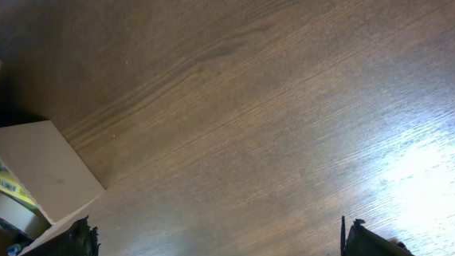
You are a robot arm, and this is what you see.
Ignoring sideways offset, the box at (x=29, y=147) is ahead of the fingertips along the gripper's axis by 22 cm.
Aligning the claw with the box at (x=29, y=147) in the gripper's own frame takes 24 cm left and 7 cm down.
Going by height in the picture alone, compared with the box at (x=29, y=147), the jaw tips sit lower.
